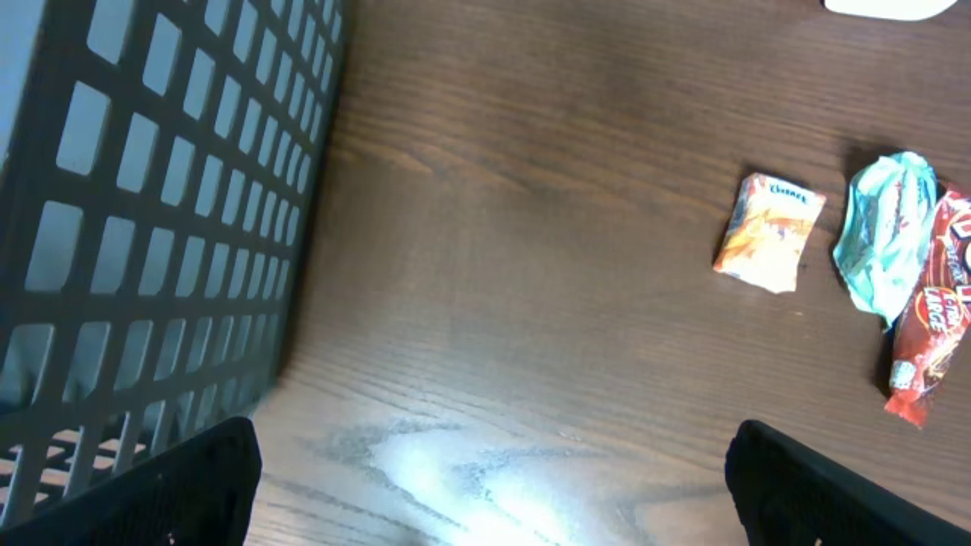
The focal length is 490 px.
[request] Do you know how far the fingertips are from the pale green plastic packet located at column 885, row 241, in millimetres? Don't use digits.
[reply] Three hundred fifty-seven millimetres.
